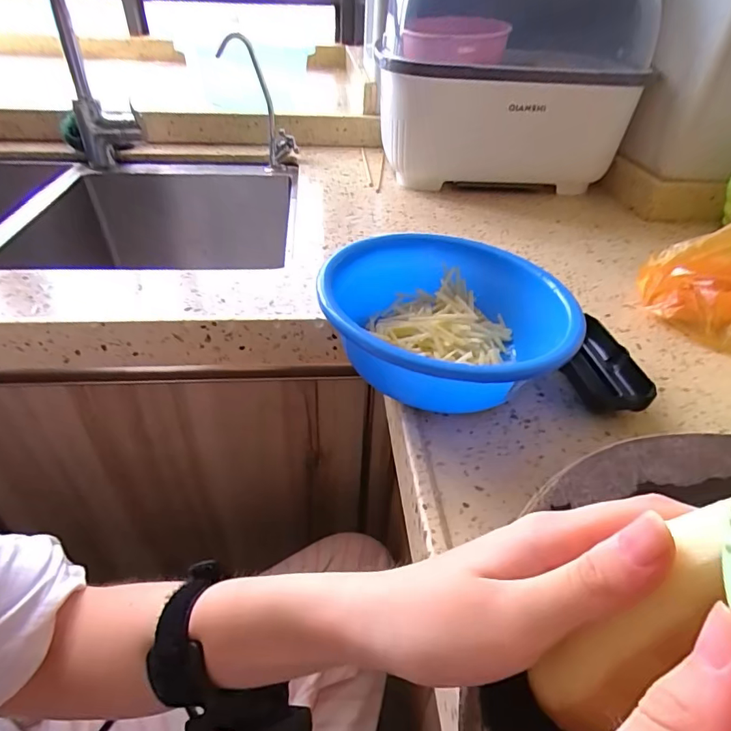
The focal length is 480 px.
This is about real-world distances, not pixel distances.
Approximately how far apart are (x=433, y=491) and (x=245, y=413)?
1.362 feet

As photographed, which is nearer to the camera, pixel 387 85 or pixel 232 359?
pixel 232 359

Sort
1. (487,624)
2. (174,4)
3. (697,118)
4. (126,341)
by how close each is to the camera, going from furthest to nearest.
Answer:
(174,4)
(697,118)
(126,341)
(487,624)

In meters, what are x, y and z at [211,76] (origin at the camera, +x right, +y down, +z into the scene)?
(-0.365, -0.684, 1.125)

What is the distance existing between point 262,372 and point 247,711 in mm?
316

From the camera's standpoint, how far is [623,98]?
2.096 ft

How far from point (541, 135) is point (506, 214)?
14.5 cm

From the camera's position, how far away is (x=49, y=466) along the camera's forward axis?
57.2 centimetres

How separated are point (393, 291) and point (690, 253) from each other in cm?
30.0

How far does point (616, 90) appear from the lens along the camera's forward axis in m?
0.623

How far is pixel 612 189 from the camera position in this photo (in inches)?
28.92

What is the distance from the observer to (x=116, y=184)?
32.09 inches

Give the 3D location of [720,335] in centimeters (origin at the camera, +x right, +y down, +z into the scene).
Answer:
(32.3, -2.7, 43.3)

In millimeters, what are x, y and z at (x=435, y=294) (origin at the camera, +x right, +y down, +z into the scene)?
(64, -65, 438)

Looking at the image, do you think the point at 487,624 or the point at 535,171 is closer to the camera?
the point at 487,624

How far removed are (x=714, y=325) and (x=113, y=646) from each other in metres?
0.521

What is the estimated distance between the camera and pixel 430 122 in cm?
72.1

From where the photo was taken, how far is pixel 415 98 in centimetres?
67.3

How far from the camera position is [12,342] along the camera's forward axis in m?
0.429

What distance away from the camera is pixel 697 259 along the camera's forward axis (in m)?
0.473

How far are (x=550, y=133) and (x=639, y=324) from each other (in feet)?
1.228

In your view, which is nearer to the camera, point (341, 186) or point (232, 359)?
point (232, 359)

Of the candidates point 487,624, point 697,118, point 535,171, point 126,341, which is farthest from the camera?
point 535,171
